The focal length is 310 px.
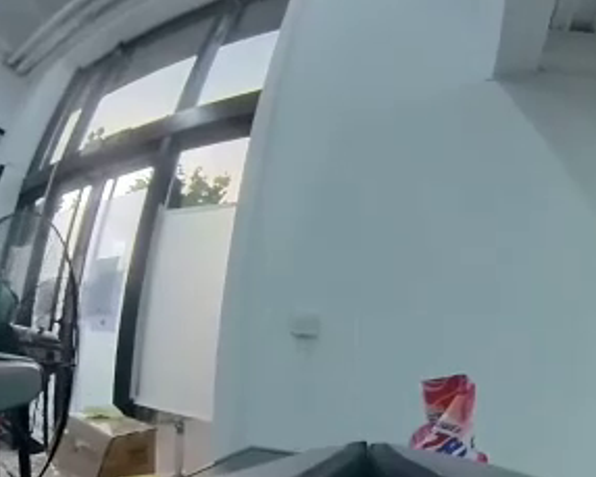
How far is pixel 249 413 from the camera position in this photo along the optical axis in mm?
1139

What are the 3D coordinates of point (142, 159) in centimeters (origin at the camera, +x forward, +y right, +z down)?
(248.6, -123.9, -64.1)

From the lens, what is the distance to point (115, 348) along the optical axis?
1.966m

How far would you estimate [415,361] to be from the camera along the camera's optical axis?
3.194 feet

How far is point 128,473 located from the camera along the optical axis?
120.3 cm

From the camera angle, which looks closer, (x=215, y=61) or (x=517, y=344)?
(x=517, y=344)

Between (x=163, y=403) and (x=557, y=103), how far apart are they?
2.604 metres

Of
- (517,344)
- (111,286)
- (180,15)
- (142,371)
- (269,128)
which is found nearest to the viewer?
(517,344)

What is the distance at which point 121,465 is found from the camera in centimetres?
119.1

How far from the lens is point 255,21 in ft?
9.128

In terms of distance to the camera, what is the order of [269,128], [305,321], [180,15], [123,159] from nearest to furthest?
1. [305,321]
2. [269,128]
3. [123,159]
4. [180,15]

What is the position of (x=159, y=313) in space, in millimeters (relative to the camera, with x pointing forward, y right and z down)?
(1902, -870, 440)

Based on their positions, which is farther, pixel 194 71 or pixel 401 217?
pixel 194 71

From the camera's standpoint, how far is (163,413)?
65.61 inches

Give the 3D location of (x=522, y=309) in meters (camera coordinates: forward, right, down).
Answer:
(0.889, 0.767, 0.230)

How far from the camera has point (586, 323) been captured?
0.776 m

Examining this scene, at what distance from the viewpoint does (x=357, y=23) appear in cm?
170.7

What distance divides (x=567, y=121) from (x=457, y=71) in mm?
571

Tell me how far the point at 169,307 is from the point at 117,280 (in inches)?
22.70

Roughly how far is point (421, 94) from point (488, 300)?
0.993 m

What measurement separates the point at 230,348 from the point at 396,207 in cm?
88.2

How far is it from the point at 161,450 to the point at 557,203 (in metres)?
2.250
